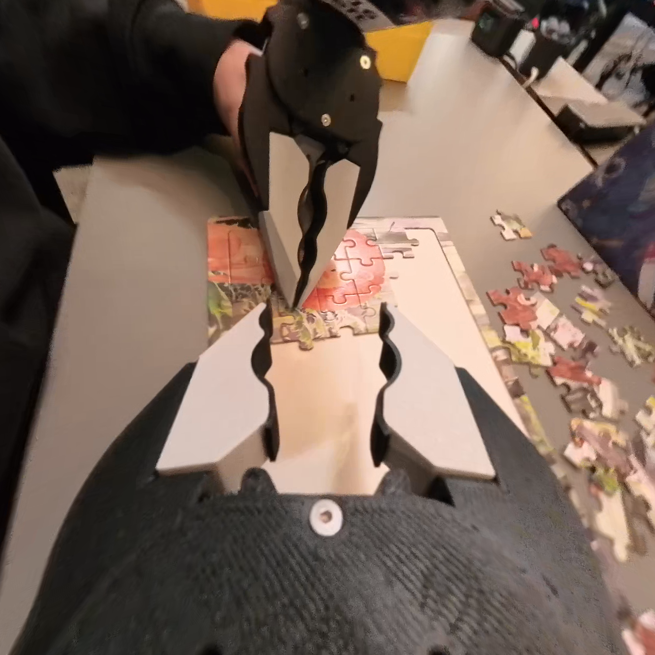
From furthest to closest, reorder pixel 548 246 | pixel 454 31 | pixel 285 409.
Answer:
1. pixel 454 31
2. pixel 548 246
3. pixel 285 409

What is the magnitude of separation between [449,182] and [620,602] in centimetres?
34.7

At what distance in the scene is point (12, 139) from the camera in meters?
0.22

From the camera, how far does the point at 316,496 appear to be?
0.05 metres

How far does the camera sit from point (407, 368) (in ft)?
0.29

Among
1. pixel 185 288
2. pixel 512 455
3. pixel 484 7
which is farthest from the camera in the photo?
pixel 484 7

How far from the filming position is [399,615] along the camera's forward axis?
0.04 m

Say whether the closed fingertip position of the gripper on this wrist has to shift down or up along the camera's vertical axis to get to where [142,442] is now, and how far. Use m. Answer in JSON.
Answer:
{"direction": "down", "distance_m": 0.042}

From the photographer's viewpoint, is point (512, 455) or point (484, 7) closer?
point (512, 455)

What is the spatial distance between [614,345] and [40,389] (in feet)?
1.35

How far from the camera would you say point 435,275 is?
0.24 metres

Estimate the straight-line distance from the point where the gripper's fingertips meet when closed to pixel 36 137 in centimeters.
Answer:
28.2

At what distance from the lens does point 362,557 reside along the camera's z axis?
45 millimetres

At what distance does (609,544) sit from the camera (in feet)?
0.54

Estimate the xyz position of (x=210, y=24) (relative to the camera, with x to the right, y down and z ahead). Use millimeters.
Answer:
(-77, -201, 182)

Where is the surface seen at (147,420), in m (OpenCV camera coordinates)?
(-0.047, 0.024, 0.072)

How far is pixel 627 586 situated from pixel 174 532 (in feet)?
0.82

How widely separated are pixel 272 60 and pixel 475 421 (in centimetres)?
18.5

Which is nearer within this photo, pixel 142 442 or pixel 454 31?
pixel 142 442

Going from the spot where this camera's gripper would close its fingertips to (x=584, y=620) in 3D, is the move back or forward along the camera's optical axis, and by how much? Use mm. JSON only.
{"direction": "back", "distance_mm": 111}

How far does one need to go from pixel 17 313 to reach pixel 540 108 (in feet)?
2.16

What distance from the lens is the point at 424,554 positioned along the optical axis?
4.5 centimetres

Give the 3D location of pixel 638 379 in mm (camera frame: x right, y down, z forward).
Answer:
(252, 42, 223)

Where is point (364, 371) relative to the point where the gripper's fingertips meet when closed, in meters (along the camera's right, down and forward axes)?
(0.025, 0.045, 0.036)

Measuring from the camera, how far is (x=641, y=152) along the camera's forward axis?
25.1 centimetres

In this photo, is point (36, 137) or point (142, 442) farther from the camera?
point (36, 137)

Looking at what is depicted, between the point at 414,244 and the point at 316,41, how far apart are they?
15.5 centimetres
